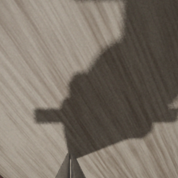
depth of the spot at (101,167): 16.0 cm
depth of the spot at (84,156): 15.2 cm
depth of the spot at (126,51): 11.4 cm
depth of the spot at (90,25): 10.4 cm
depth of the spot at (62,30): 10.3 cm
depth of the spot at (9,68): 10.9 cm
